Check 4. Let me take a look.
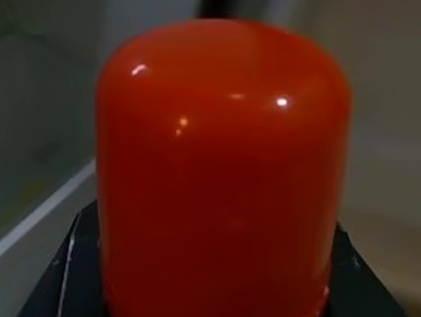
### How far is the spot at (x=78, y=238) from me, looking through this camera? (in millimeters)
The spot at (x=78, y=238) sits about 78 millimeters away.

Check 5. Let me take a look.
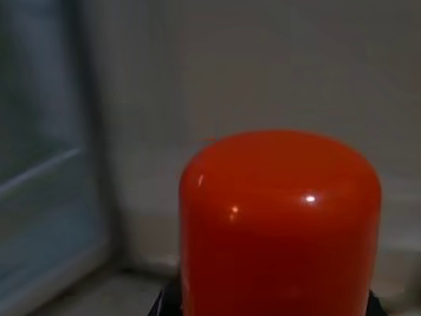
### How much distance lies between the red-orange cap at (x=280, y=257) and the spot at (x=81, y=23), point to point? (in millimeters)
Somewhere around 581 millimeters.

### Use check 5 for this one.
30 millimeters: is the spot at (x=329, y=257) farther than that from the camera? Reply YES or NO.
YES.

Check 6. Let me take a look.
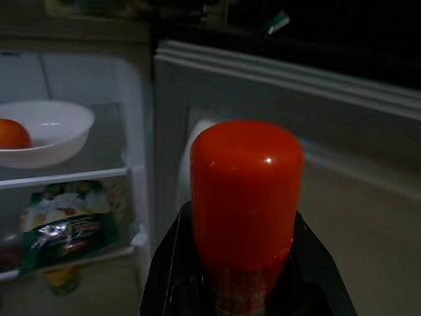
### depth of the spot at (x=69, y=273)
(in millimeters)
634 millimeters or so.

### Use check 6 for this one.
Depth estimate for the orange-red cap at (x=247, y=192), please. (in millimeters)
The depth is 57 millimeters.

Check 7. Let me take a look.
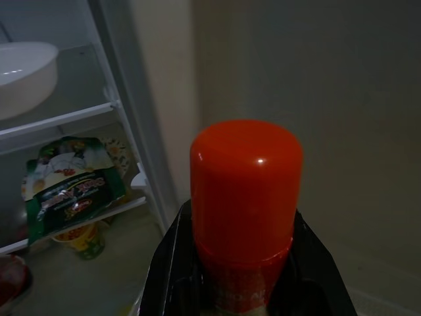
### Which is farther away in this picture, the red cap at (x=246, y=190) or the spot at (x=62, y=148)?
I'd go with the spot at (x=62, y=148).

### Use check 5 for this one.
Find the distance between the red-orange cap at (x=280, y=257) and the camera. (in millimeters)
About 57 millimeters.

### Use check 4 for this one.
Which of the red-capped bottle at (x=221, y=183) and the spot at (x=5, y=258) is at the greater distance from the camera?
The spot at (x=5, y=258) is the farther one.

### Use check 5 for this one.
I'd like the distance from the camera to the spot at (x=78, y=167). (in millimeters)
Somewhere near 780 millimeters.

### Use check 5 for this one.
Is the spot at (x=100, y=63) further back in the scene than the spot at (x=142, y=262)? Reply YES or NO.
NO.

